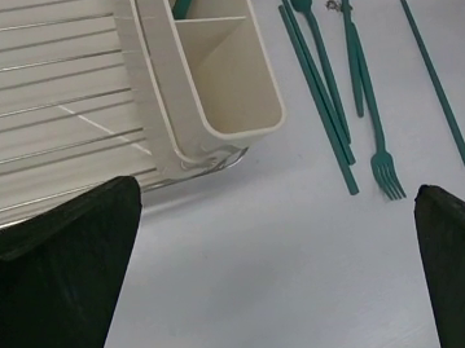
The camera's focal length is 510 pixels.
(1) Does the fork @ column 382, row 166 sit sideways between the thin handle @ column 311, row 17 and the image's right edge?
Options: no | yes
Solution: yes
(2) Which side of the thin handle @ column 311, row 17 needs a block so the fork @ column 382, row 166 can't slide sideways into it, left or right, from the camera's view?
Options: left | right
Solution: right
